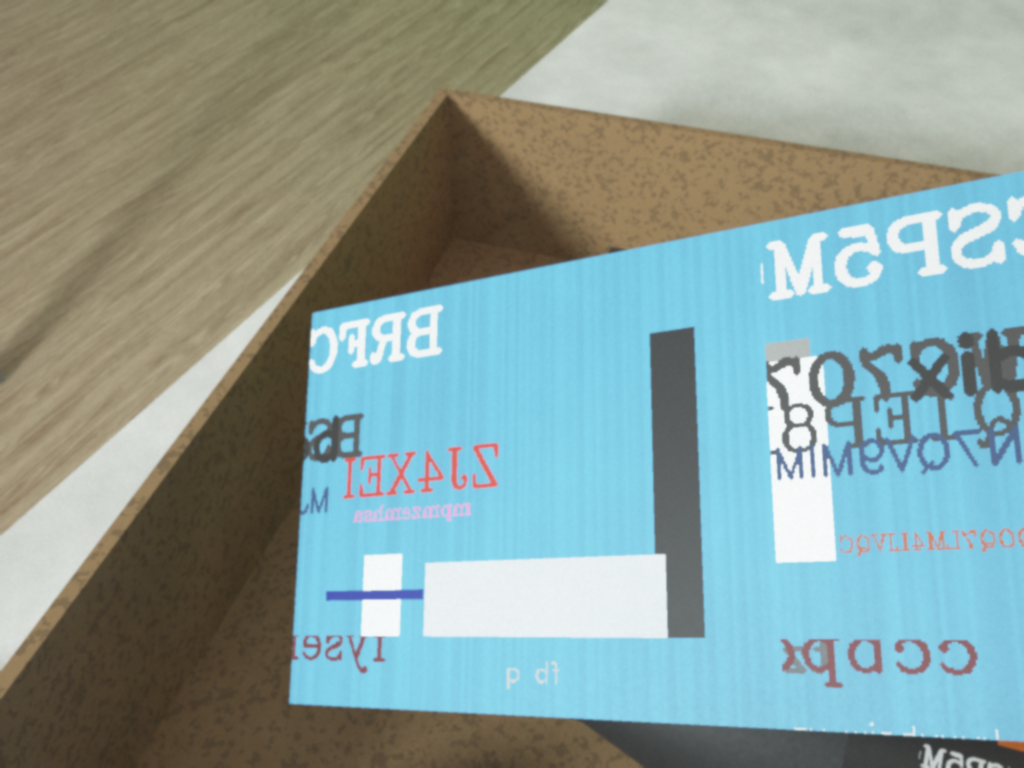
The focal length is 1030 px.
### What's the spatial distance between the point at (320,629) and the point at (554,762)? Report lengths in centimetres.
~10.3 cm.

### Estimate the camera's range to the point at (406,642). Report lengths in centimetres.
~20.8 cm.

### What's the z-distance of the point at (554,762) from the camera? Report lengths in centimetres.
~29.0 cm.

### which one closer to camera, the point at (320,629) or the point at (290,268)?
The point at (320,629).

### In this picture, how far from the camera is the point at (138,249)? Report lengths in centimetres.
~190.9 cm.

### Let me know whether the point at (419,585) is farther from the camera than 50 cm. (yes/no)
No.

